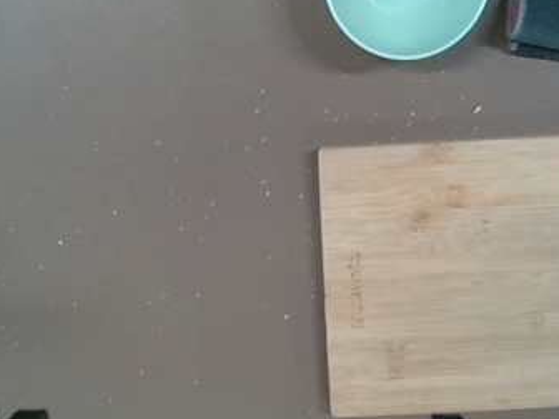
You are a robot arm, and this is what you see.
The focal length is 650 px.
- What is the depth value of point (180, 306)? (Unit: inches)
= 22.3
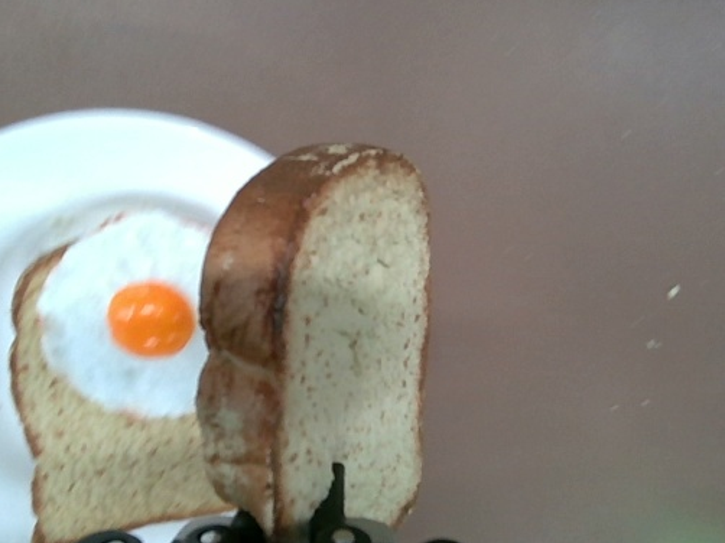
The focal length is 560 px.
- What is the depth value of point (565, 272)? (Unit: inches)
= 13.6
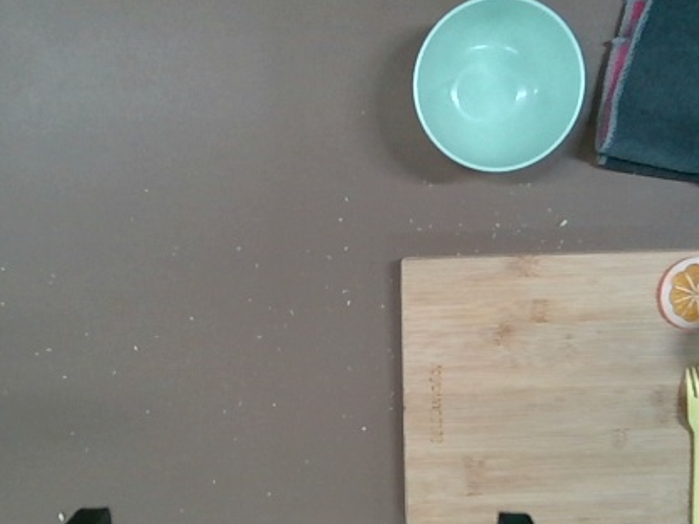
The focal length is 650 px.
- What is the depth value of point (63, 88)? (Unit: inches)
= 20.4
